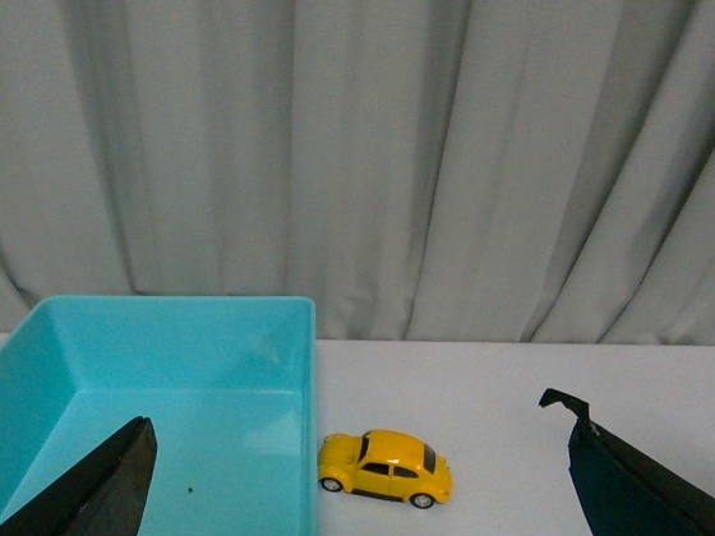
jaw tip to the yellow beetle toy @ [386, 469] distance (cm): 29.7
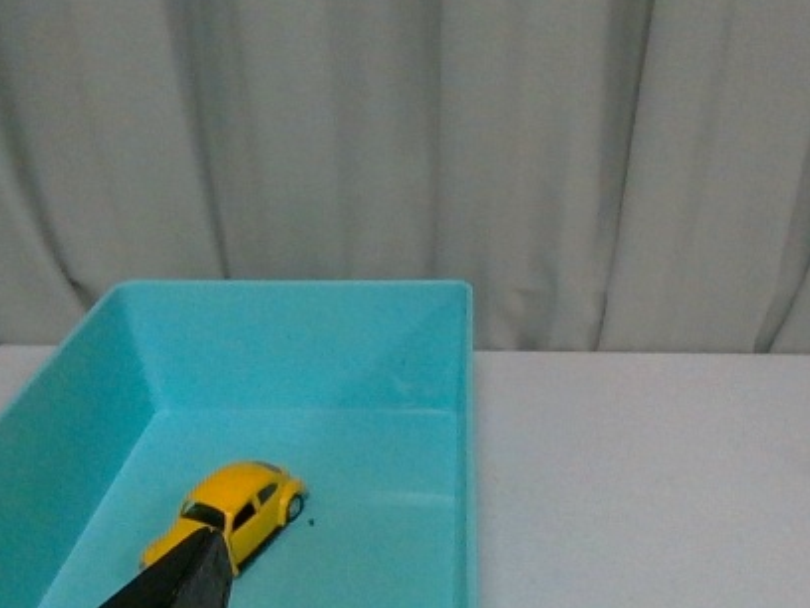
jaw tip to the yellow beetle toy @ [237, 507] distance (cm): 34.0
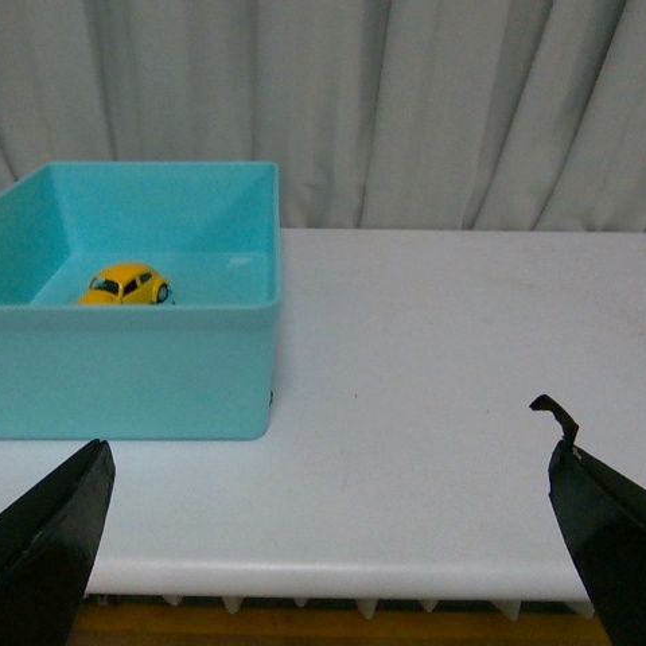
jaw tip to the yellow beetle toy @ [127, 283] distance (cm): 41.6
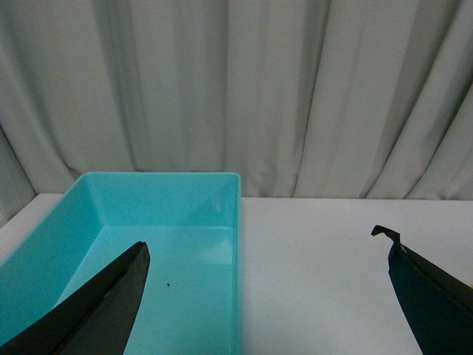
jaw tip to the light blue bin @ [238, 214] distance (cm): 28.0
